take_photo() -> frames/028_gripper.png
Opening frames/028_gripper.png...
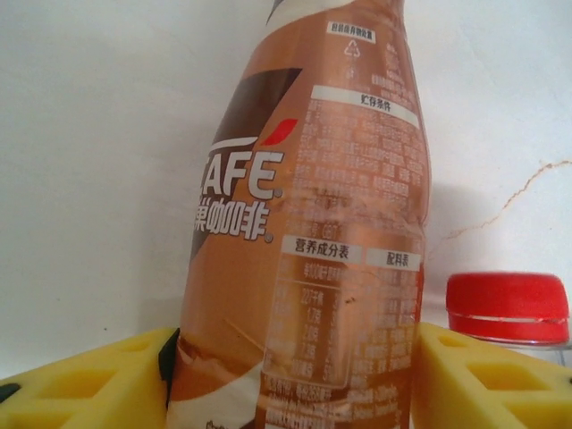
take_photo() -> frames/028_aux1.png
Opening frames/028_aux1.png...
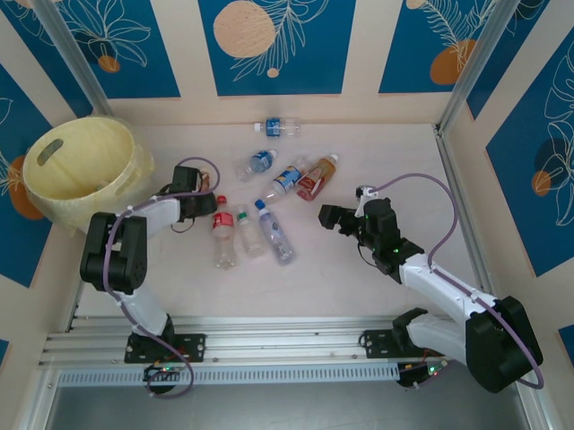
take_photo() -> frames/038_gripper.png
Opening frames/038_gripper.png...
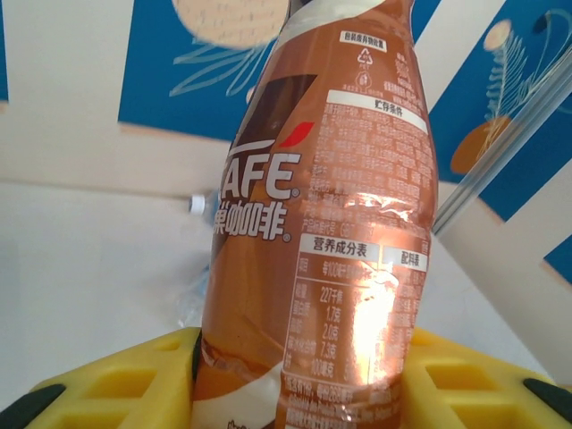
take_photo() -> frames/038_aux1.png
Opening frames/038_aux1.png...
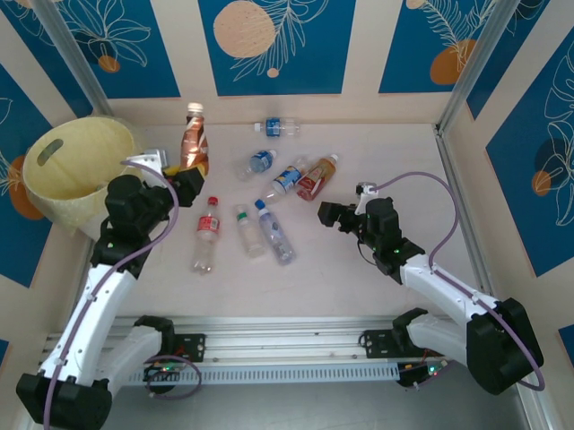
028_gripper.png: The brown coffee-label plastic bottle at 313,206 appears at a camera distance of 6.6 cm.
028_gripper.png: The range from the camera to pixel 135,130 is 11.7 cm.
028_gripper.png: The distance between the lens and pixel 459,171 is 13.1 cm.
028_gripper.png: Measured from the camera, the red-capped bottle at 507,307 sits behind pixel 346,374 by 2.2 cm.
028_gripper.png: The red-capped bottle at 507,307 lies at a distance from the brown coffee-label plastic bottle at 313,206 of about 5.6 cm.
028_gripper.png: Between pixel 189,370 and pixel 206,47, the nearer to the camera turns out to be pixel 189,370.
